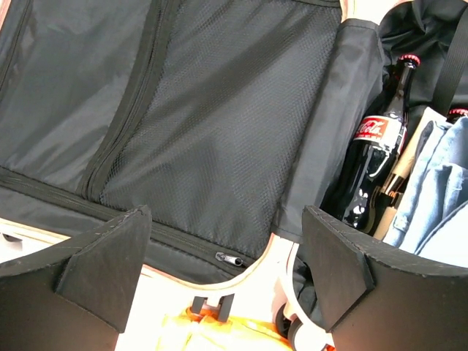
Which direction, as seen by the camera, would carry the zipper slider @ (236, 261) toward the bottle @ (374, 150) rather than away from it: left or right?

right

From the camera's viewpoint, on which side of the bottle @ (374, 150) is the black twin caster wheel @ (288, 329) not located: right or left?

right

